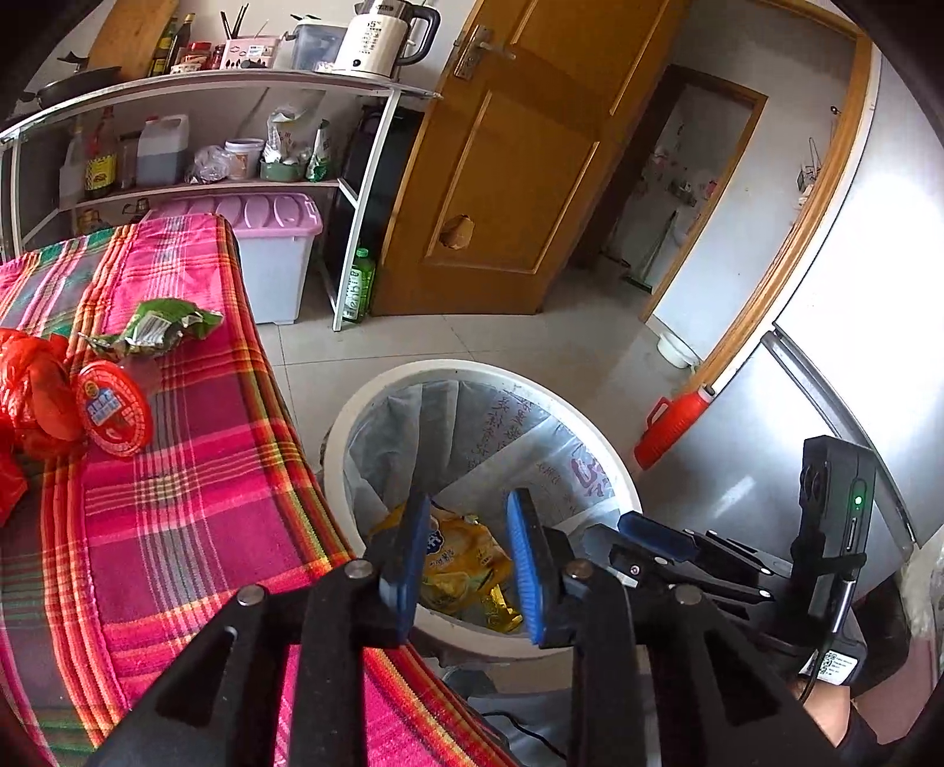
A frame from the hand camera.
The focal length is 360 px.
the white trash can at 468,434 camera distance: 0.36 metres.
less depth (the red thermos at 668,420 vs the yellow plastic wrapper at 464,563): The yellow plastic wrapper.
